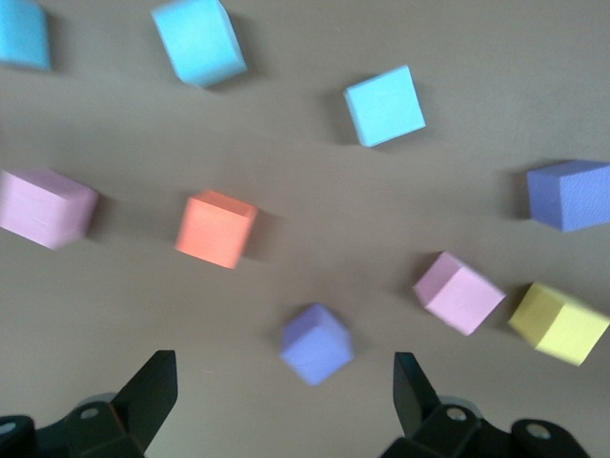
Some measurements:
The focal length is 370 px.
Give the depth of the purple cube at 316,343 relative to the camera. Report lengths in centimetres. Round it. 43 cm
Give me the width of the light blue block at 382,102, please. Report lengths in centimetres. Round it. 6 cm
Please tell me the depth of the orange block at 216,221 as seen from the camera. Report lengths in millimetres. 392 mm
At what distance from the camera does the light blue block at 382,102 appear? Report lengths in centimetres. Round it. 35 cm
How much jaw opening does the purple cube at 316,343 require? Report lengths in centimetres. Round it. 8 cm
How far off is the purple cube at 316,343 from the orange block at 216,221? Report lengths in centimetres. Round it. 18 cm
